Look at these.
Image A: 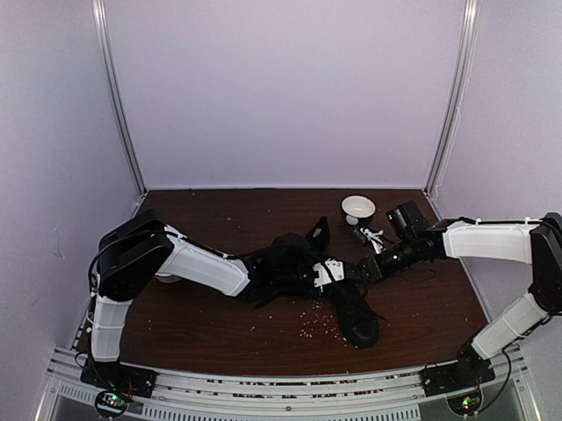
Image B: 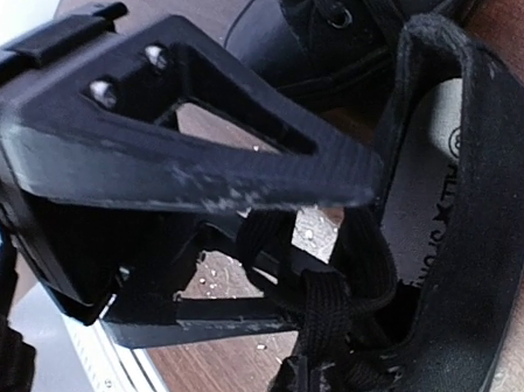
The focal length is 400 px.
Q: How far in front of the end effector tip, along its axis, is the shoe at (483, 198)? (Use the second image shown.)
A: 27 mm.
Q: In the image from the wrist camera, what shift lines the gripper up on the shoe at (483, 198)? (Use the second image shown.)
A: 49 mm to the right and 36 mm up.
